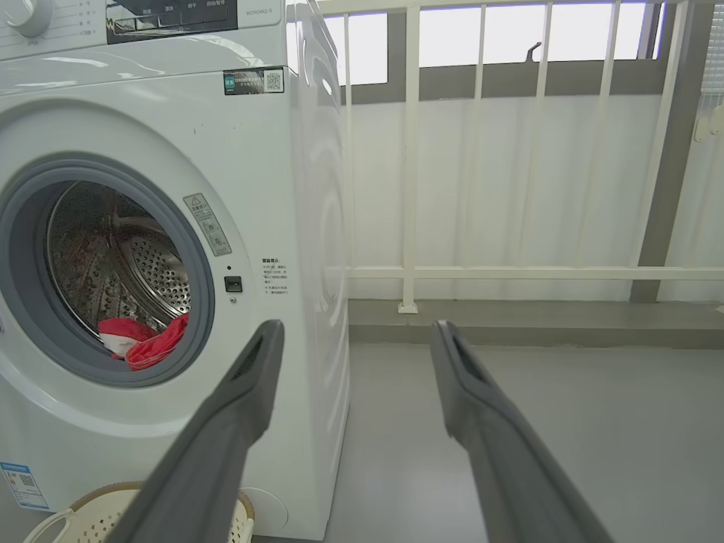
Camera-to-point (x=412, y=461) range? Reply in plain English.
The z-distance from the camera to point (x=412, y=461) is 77.2 cm.
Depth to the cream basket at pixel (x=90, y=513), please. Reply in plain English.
From the look of it, the cream basket at pixel (x=90, y=513) is 51.3 cm from the camera.
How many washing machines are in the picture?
There is one washing machine.
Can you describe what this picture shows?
A white front-loading washing machine with red and white fabric in its drum stands beside a pale railing, with a basket on the floor below it and two gray gripper fingers in the foreground.
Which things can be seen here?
I can see a washing machine, red and white fabric, a basket, a railing, windows and two gripper fingers.
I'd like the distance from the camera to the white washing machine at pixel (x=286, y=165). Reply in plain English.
The distance from the camera to the white washing machine at pixel (x=286, y=165) is 40.4 cm.
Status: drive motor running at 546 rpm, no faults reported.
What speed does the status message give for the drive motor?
The drive motor is running at 546 rpm.
